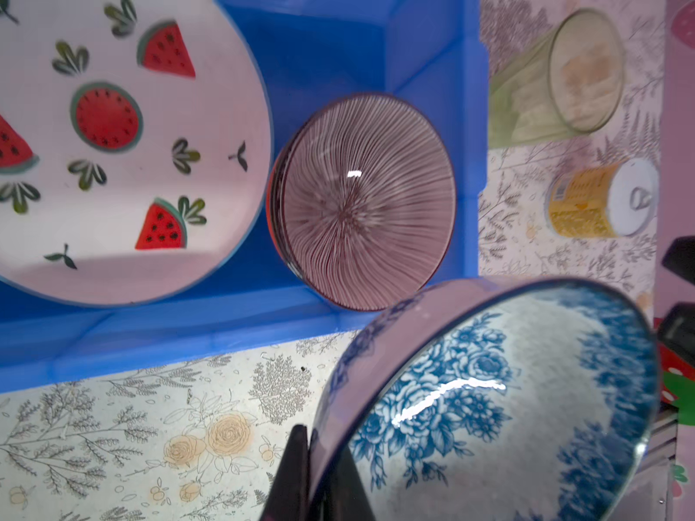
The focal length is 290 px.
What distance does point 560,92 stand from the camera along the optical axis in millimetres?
253

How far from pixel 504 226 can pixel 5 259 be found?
0.436 meters

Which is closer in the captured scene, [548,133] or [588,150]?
[548,133]

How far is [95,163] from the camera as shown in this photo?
0.176 metres

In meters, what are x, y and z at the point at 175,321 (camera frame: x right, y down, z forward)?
(-0.113, 0.037, 0.180)

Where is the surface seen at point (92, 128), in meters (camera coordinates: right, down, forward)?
(-0.164, -0.079, 0.174)

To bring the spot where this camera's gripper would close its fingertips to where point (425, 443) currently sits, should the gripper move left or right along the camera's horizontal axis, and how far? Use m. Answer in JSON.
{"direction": "right", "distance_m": 0.046}

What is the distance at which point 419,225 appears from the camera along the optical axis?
205 mm

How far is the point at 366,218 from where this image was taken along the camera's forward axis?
217 mm

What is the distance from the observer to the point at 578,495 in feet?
0.412

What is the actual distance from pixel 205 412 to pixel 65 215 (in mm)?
181

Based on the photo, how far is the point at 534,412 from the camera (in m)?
0.134

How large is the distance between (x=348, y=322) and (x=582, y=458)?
0.385ft

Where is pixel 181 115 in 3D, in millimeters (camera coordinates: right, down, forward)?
(-113, -92, 192)

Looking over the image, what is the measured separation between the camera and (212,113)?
198 mm

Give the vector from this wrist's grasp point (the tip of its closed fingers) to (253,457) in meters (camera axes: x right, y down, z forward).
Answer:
(-0.080, 0.123, 0.174)

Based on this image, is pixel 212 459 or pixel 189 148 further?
pixel 212 459

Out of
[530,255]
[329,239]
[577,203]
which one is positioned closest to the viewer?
[329,239]

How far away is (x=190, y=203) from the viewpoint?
0.196 meters

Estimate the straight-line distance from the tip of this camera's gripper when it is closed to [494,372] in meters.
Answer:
0.087

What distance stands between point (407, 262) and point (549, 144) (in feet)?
0.940

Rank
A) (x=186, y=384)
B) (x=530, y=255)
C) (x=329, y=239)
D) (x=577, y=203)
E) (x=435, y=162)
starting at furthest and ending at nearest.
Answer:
(x=530, y=255) → (x=577, y=203) → (x=186, y=384) → (x=329, y=239) → (x=435, y=162)

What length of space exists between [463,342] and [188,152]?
200 mm

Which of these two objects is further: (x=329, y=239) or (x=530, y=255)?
(x=530, y=255)

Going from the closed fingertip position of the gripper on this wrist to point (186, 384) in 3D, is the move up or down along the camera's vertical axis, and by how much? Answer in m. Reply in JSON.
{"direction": "down", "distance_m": 0.047}

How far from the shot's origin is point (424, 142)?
0.590 ft

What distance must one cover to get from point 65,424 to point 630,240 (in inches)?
26.31
